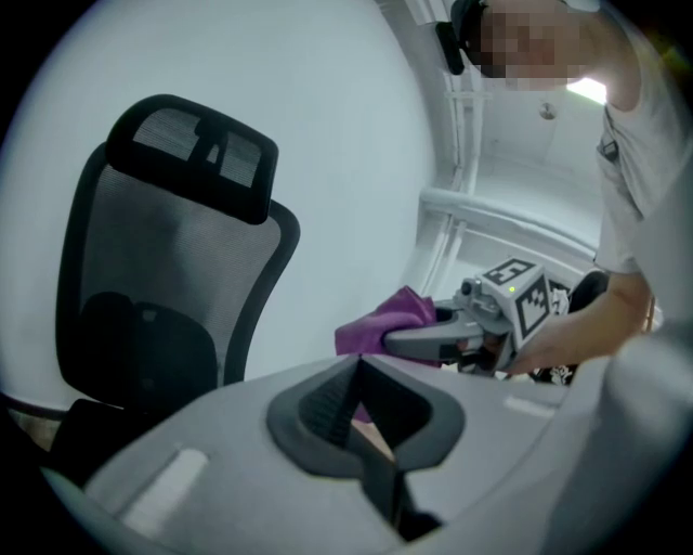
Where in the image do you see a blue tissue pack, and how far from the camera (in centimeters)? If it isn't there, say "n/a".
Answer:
n/a
Is it the point at (214, 231) or the point at (493, 190) that's farther from the camera?
Answer:
the point at (493, 190)
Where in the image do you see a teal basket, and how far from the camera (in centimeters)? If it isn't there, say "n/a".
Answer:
n/a
Check whether the point at (491, 231) lies at a greater depth than the point at (340, 280). Write 1 for yes and 0 for no.
Answer:
1
Point to any cloth, then give the depth in centimeters. If it isn't there, say "n/a".
Answer:
(379, 328), 17.0 centimeters
